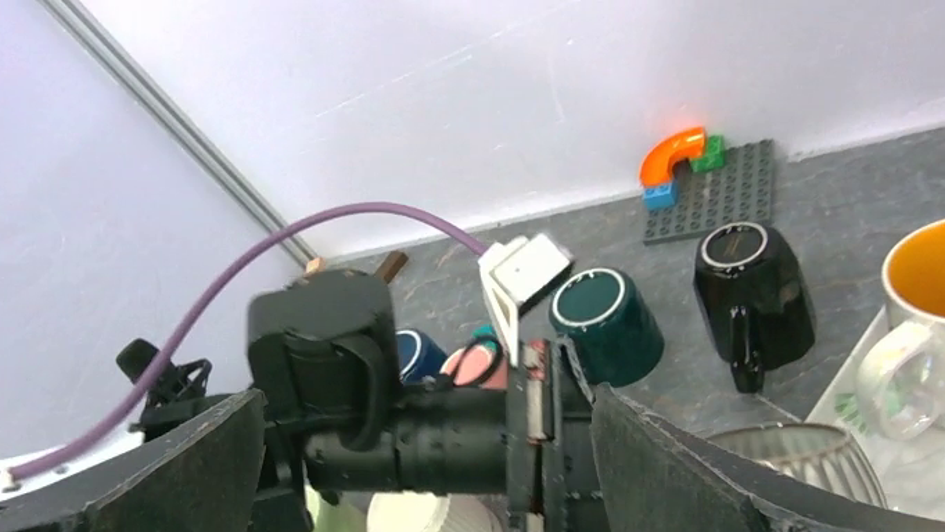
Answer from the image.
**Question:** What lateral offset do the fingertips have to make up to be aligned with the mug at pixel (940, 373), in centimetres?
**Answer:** My estimate is 31.0 cm right.

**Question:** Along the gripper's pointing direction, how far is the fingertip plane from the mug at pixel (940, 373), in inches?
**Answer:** About 5.1 in along the axis.

